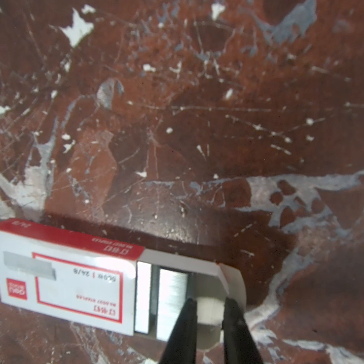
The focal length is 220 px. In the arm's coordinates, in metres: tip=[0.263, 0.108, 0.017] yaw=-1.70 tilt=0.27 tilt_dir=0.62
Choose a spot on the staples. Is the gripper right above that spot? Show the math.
Staples: at (170, 301)
Where the gripper would land: (205, 308)
Gap right in the picture ≈ -0.014 m
Gap up in the picture ≈ 0.002 m
Picture right, in the arm's axes = (cos(yaw), sin(yaw)) = (cos(-1.70), sin(-1.70)) = (-0.129, -0.992)
Picture up, in the arm's axes = (-sin(yaw), cos(yaw)) = (0.992, -0.129)
Move = gap right × picture right + gap up × picture up = -0.014 × (-0.129, -0.992) + 0.002 × (0.992, -0.129) = (0.004, 0.014) m
Target = tip + move = (0.263, 0.108) + (0.004, 0.014) = (0.267, 0.122) m
Length of the move = √(0.004² + 0.014²) = 0.015 m
Lined up (within 0.02 m)? 0.015 < 0.02, so yes
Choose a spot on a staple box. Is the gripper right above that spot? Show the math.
Staple box: at (64, 274)
Where the gripper would land: (205, 308)
Gap right in the picture ≈ -0.063 m
Gap up in the picture ≈ 0.010 m
Picture right, in the arm's axes = (cos(yaw), sin(yaw)) = (cos(-1.70), sin(-1.70)) = (-0.129, -0.992)
Picture up, in the arm's axes = (-sin(yaw), cos(yaw)) = (0.992, -0.129)
Move = gap right × picture right + gap up × picture up = -0.063 × (-0.129, -0.992) + 0.010 × (0.992, -0.129) = (0.018, 0.061) m
Target = tip + move = (0.263, 0.108) + (0.018, 0.061) = (0.281, 0.169) m
Length of the move = √(0.018² + 0.061²) = 0.064 m
Lined up (within 0.02 m)? 0.064 ≥ 0.02, so no
